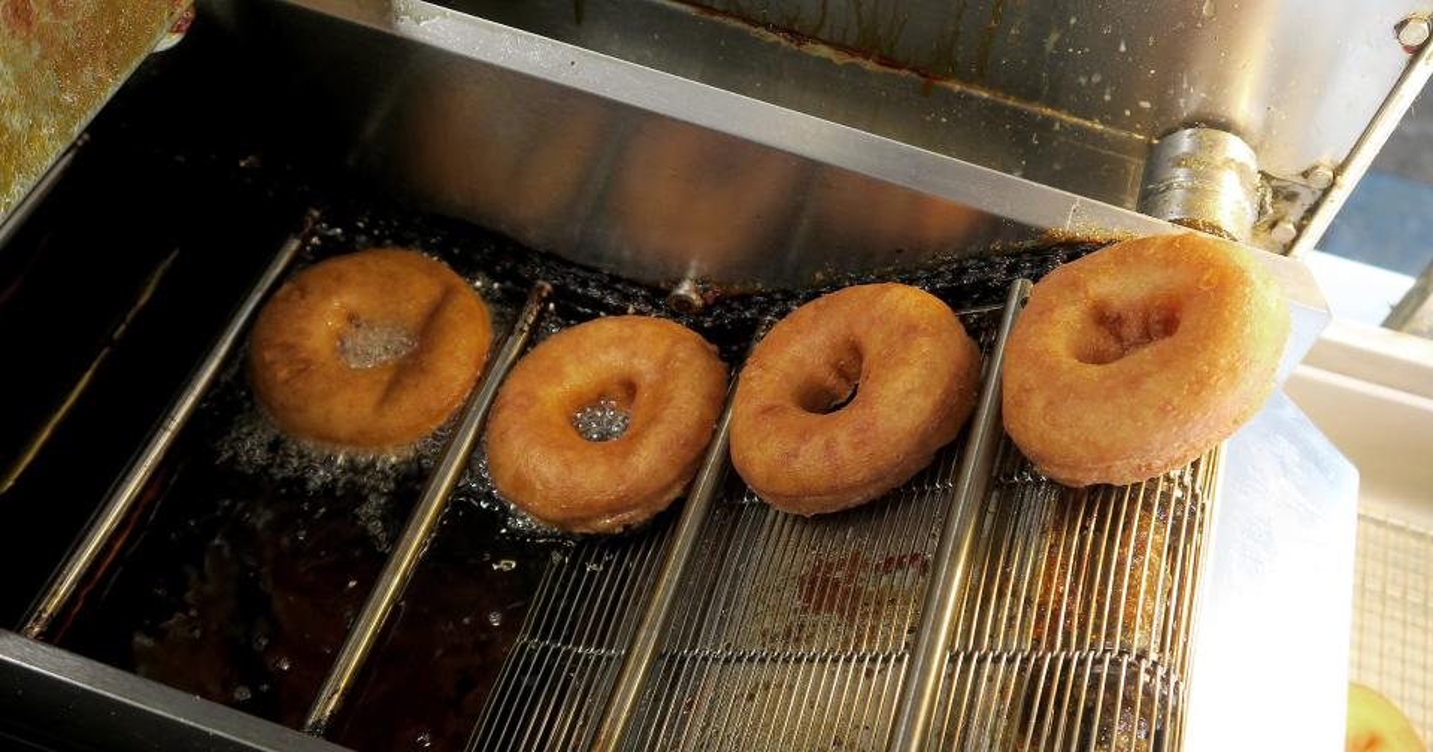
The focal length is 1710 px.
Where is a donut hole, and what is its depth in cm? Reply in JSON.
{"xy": [1126, 330], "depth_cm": 51.1}
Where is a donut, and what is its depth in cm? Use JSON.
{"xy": [1142, 358], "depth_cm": 48.2}
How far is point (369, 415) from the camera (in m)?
0.61
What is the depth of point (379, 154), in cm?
63.9
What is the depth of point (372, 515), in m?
0.61
